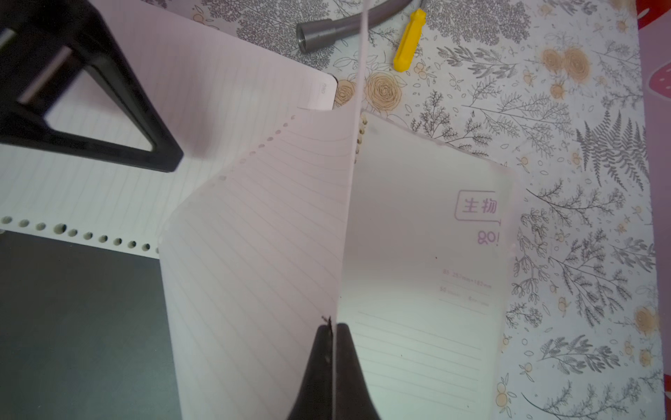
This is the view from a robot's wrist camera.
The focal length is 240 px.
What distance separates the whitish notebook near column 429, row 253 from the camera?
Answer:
That's 22.8 centimetres.
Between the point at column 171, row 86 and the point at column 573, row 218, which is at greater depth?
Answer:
My answer is the point at column 573, row 218.
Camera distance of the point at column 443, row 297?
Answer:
22.6 centimetres, roughly.
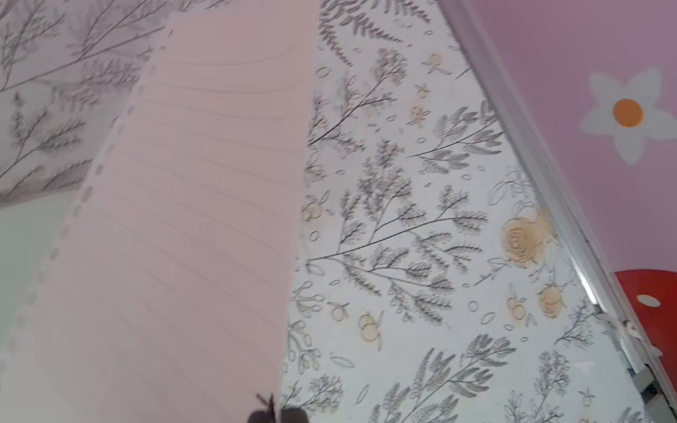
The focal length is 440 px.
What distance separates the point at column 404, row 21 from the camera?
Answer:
That's 32.2 centimetres.
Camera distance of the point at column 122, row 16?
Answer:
25.8 centimetres, roughly.
